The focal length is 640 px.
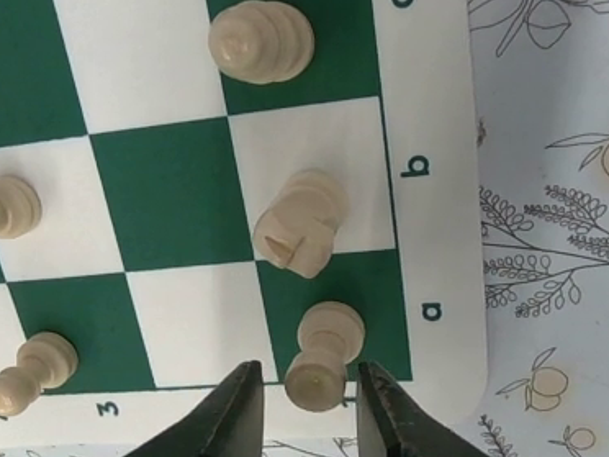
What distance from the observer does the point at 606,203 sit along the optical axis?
0.498 feet

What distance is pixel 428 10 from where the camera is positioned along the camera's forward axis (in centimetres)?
14.6

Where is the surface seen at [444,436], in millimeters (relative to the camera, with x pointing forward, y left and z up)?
(95, -22, -32)

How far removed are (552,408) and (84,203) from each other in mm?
137

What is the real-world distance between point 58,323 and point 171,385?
37 millimetres

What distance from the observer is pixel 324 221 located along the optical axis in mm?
138

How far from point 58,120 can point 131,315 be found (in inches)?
2.17

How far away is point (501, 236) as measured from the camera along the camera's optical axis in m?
0.16

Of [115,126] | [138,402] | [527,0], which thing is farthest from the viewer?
[138,402]

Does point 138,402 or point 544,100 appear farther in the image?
point 138,402

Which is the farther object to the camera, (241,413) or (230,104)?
(230,104)

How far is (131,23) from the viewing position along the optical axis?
15.7 cm

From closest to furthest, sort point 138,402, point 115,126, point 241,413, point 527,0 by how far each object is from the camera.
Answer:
point 241,413 → point 527,0 → point 115,126 → point 138,402

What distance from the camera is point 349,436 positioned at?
180 millimetres

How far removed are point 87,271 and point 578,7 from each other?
0.14 m

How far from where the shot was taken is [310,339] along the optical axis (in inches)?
6.19

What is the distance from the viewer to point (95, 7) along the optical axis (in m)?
0.16

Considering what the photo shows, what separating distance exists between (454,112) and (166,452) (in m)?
0.10

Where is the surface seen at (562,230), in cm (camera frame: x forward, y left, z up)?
(15.5, -6.3, -0.1)

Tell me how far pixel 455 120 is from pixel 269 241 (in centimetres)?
5.6

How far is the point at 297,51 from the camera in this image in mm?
133

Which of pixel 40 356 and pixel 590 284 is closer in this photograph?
pixel 590 284

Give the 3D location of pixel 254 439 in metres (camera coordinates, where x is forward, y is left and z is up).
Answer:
(0.124, 0.010, -0.042)
